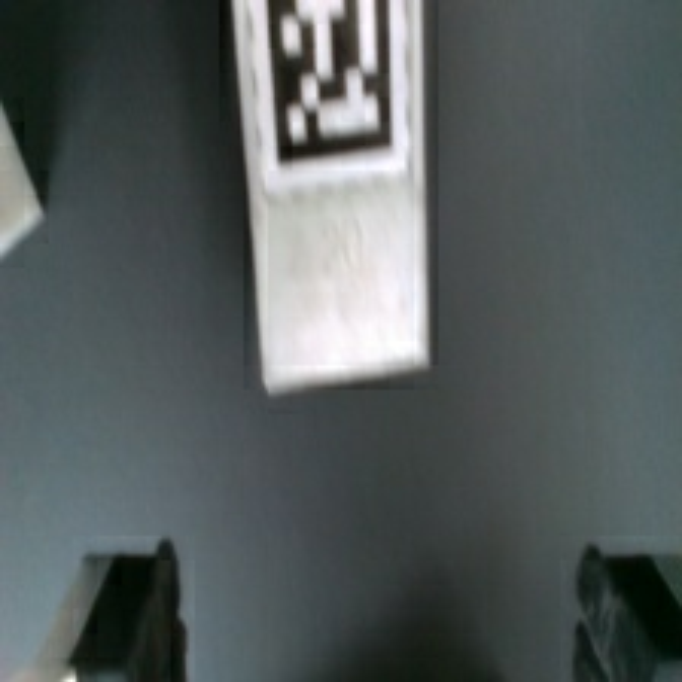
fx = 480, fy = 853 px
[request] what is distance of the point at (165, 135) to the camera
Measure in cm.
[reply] 10.6
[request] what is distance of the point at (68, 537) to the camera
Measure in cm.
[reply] 11.6
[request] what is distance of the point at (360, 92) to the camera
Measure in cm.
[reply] 8.0
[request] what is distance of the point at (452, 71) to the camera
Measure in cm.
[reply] 11.1
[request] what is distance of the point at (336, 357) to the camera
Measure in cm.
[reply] 8.5
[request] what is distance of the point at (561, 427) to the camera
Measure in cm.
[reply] 12.8
